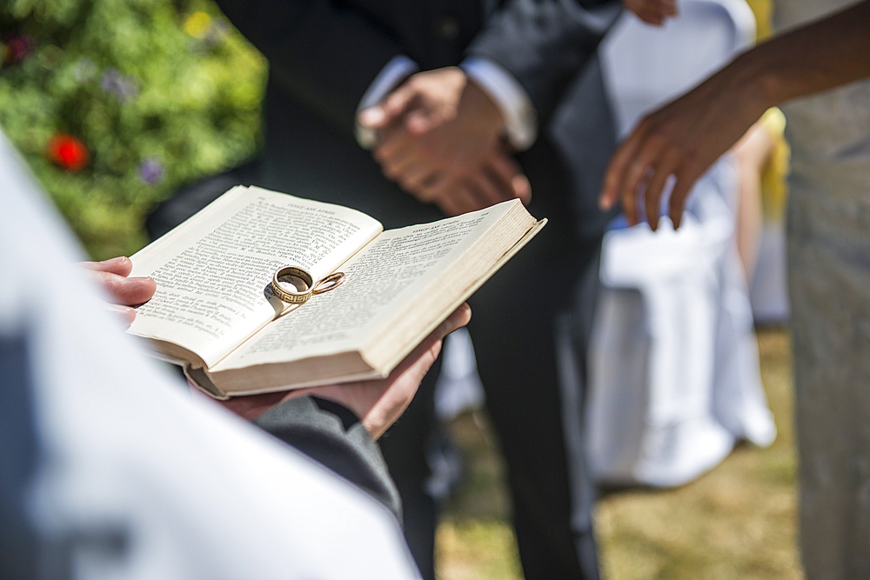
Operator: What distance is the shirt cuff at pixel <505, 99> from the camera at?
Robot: It's roughly 84.5 cm from the lens.
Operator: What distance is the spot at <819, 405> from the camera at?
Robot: It's roughly 81.6 cm from the lens.
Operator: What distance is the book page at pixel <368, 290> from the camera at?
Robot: It's roughly 52.2 cm from the lens.
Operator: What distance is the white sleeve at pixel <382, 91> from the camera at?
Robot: It's roughly 86.1 cm from the lens.
